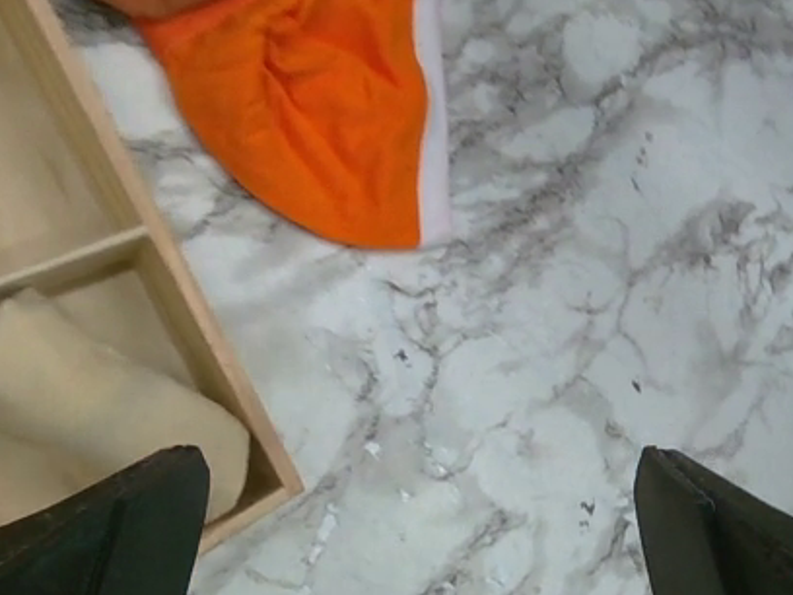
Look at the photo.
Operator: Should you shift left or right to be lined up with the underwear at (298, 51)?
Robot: left
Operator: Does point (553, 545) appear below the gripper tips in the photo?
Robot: yes
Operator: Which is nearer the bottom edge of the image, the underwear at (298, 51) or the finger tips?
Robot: the finger tips
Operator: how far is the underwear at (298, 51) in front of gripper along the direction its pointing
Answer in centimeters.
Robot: 24.6
